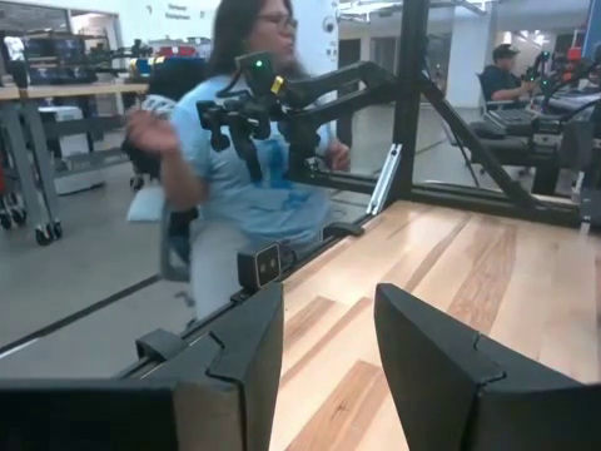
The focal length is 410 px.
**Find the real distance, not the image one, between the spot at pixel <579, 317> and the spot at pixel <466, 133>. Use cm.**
~38.6 cm

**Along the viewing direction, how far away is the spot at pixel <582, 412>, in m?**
~0.041 m

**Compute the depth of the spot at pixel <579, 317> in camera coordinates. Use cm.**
~42.5 cm

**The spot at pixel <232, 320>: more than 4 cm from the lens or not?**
yes

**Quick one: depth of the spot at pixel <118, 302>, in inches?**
~75.9 in

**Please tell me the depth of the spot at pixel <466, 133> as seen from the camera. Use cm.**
~71.4 cm

